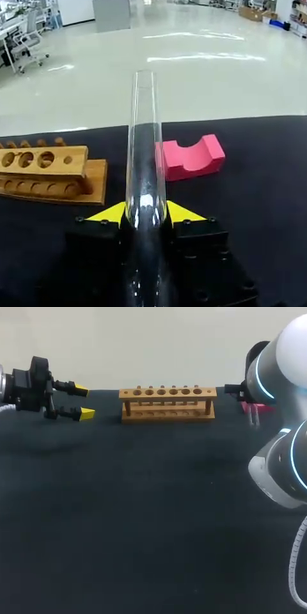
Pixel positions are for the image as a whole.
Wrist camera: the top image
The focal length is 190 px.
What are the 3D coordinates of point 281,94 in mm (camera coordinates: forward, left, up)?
(1750, -1528, 656)

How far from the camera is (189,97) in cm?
169.8

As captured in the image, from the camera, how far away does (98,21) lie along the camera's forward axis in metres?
2.866

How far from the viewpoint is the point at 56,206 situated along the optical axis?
0.230 meters

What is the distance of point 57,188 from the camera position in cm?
23.4

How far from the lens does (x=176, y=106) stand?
5.321 feet

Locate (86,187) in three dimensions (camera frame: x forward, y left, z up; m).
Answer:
(0.221, 0.083, -0.044)

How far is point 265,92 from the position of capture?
1757mm

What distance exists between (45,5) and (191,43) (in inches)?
166.77

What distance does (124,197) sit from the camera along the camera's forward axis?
0.792 feet

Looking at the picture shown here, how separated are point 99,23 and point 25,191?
12.532 feet

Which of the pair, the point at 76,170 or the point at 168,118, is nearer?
the point at 76,170

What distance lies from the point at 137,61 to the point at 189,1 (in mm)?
4889

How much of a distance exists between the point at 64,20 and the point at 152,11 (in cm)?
238.9

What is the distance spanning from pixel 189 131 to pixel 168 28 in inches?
139.78

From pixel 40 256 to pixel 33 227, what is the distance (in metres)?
0.044

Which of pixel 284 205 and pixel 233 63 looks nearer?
pixel 284 205

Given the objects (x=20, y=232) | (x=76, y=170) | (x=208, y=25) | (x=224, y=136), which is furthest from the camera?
(x=208, y=25)

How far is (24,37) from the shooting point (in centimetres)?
204.5

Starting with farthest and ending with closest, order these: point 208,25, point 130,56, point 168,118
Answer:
point 208,25
point 130,56
point 168,118

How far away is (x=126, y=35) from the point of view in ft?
9.226

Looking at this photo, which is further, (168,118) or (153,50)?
(153,50)

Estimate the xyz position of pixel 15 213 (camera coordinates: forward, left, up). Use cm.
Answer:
(21.6, 20.8, -9.7)
